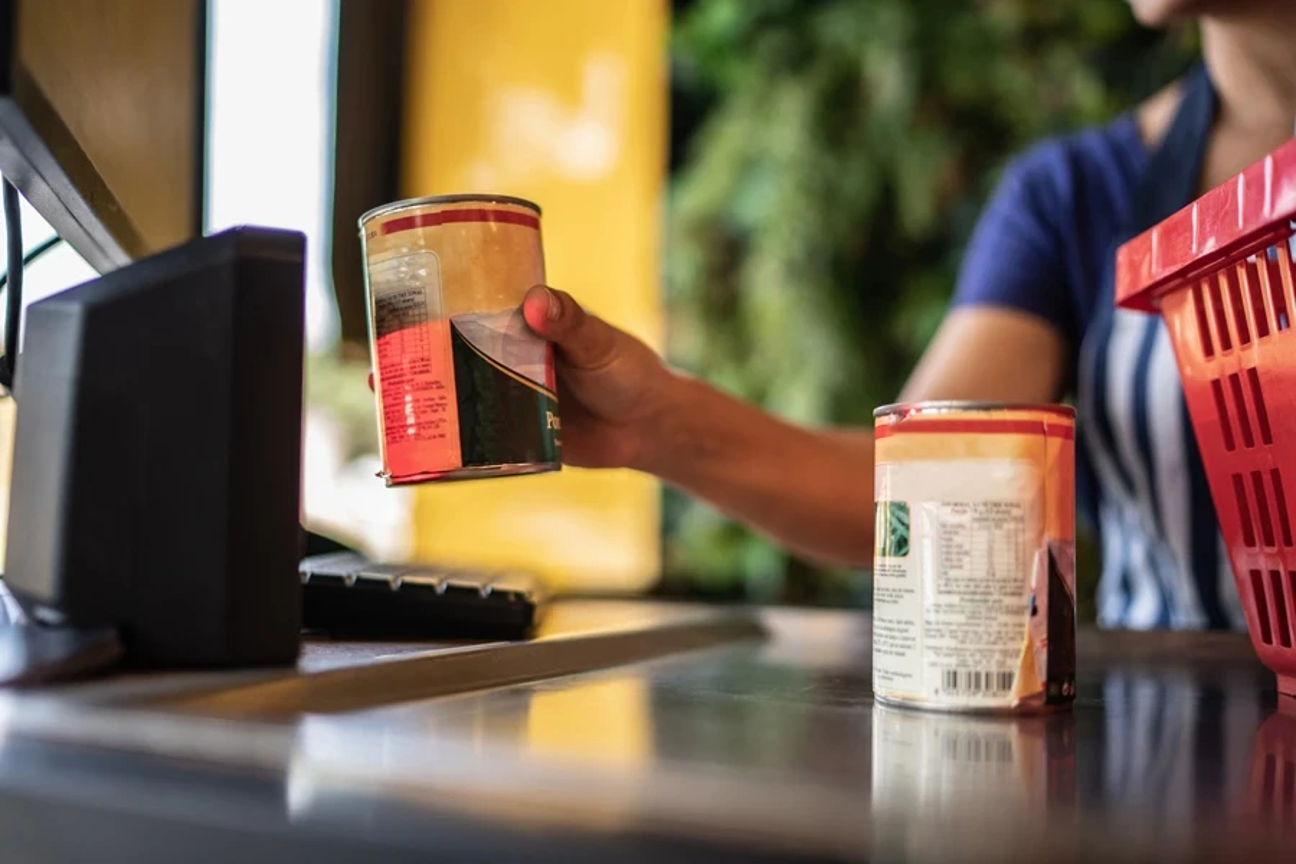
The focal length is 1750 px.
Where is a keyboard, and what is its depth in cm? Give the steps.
Pixel: (414, 601)
Opposite edges: (304, 592), (540, 606)
Span in the image = √((540 - 304)² + (606 - 592)²) = 236 px
True span ≈ 10.6 cm
Depth = focal length · true span / span in the image = 1750 · 10.6 / 236 = 78.6 cm
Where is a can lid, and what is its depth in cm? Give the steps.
Pixel: (972, 406)
Opposite edges: (873, 412), (1073, 408)
Span in the image = √((1073 - 873)² + (412 - 408)²) = 200 px
True span ≈ 7.4 cm
Depth = focal length · true span / span in the image = 1750 · 7.4 / 200 = 64.8 cm
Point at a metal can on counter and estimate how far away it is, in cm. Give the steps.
Pixel: (974, 558)
Opposite edges: (974, 402), (974, 710)
Span in the image = 710 - 402 = 308 px
True span ≈ 11.3 cm
Depth = focal length · true span / span in the image = 1750 · 11.3 / 308 = 64.2 cm
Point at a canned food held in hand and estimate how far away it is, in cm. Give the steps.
Pixel: (458, 340)
Opposite edges: (444, 196), (475, 475)
Span in the image = √((475 - 444)² + (475 - 196)²) = 281 px
True span ≈ 11.2 cm
Depth = focal length · true span / span in the image = 1750 · 11.2 / 281 = 69.8 cm
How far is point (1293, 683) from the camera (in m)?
0.705
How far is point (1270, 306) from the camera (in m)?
0.656
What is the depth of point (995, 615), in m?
0.632
